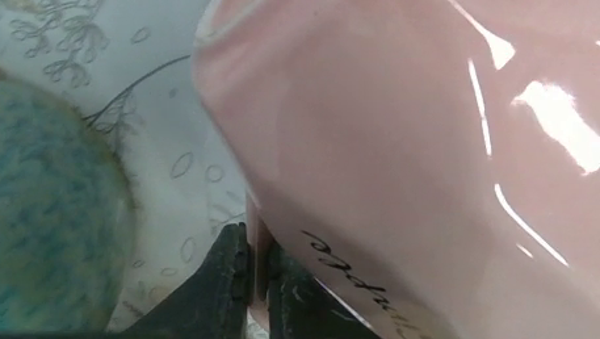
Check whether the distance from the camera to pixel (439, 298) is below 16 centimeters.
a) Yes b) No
a
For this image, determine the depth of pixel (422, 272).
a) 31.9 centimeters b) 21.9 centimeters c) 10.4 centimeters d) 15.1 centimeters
c
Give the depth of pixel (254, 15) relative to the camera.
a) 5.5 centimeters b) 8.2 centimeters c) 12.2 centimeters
b
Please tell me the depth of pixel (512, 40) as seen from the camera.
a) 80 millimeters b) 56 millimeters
a
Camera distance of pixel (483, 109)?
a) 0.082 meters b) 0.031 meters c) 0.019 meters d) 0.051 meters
a
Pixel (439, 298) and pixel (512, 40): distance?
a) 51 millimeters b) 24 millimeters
a
